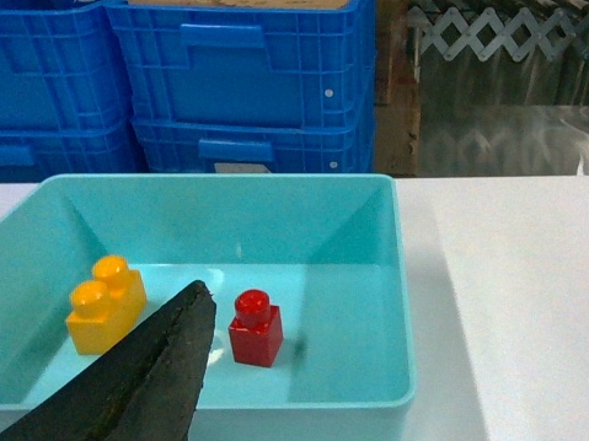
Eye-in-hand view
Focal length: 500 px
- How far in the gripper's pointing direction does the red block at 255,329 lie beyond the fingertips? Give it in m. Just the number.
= 0.182
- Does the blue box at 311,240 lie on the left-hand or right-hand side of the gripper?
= left
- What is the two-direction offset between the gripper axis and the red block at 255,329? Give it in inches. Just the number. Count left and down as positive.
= (3.8, 8.4)
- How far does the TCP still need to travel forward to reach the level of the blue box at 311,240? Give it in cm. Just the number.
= 30.4
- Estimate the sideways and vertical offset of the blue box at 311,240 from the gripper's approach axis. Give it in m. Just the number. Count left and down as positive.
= (0.069, 0.223)
